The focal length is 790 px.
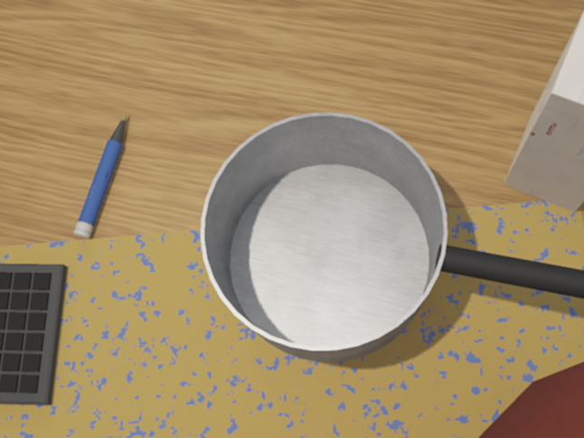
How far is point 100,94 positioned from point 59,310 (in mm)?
227

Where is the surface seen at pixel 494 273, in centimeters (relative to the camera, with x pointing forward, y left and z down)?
(61.0, -15.7, 4.2)

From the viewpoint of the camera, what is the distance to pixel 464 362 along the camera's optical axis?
710 millimetres

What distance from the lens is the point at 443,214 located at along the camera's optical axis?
632 mm

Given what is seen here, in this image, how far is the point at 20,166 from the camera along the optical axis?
804mm

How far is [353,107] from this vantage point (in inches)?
31.12

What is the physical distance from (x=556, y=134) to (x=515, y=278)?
11.8 cm

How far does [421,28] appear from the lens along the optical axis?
80.8 centimetres

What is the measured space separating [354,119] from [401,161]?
0.06 m

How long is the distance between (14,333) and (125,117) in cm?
23.5

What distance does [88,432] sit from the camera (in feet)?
2.37

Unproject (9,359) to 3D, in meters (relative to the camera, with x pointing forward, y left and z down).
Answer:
(0.730, 0.259, 0.128)

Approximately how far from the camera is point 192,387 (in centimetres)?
72.5

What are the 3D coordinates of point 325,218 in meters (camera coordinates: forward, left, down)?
(0.755, -0.032, 0.000)

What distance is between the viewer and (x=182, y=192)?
78.1 cm

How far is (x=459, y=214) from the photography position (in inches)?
29.47
